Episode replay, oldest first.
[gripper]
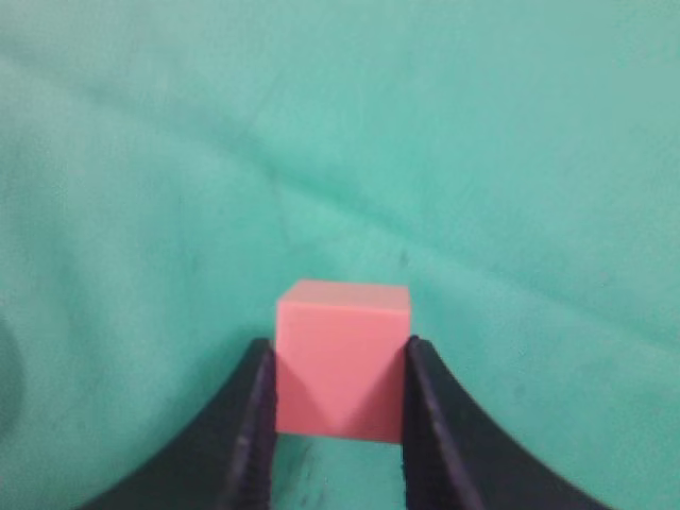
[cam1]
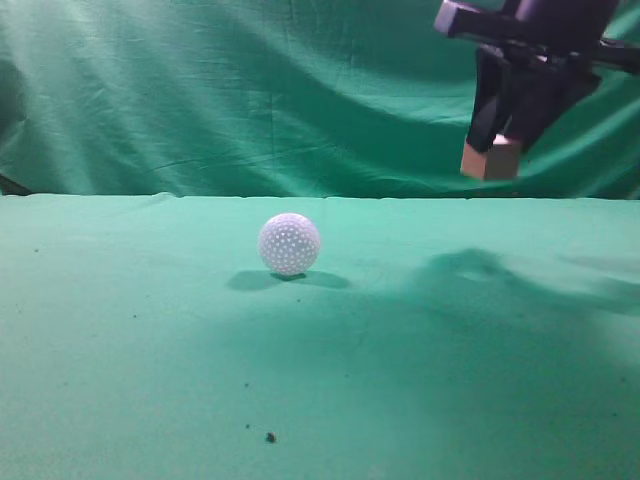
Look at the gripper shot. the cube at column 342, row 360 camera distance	12.2 cm.
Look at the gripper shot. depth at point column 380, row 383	12.1 cm.
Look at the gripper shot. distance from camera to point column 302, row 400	12.1 cm.
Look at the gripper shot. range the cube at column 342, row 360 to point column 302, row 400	1.3 cm.
